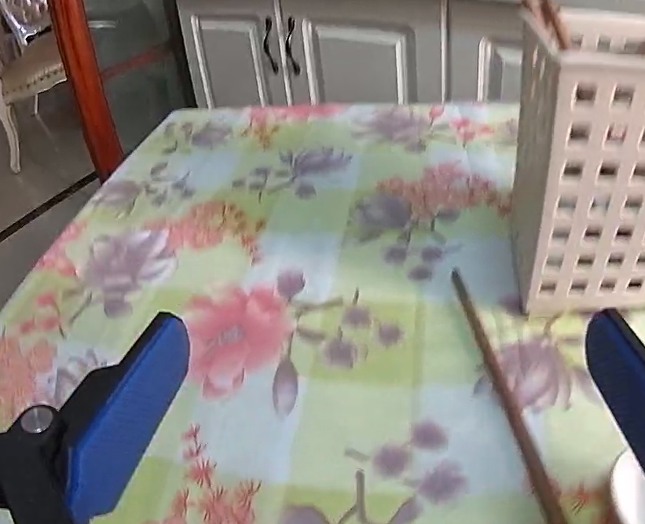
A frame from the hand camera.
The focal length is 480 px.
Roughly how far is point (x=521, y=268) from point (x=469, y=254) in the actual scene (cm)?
Approx. 4.6 cm
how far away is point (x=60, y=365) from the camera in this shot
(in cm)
Approx. 26.6 cm
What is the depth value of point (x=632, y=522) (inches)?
Approx. 5.6 in
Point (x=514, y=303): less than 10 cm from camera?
No
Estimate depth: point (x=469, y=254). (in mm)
Approx. 299 mm
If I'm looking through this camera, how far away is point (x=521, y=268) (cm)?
Approx. 25.8 cm
